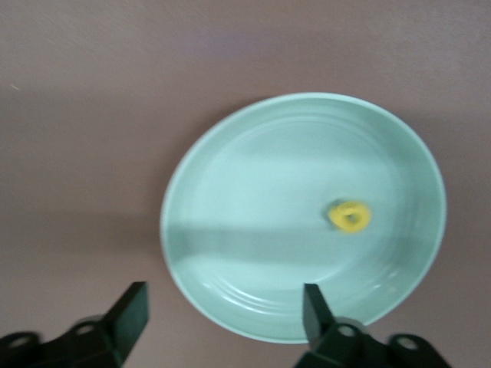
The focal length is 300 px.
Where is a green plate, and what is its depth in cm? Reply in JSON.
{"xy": [254, 192], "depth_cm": 21.7}
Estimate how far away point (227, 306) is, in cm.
24.1
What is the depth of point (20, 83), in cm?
19.1
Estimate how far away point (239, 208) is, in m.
0.22
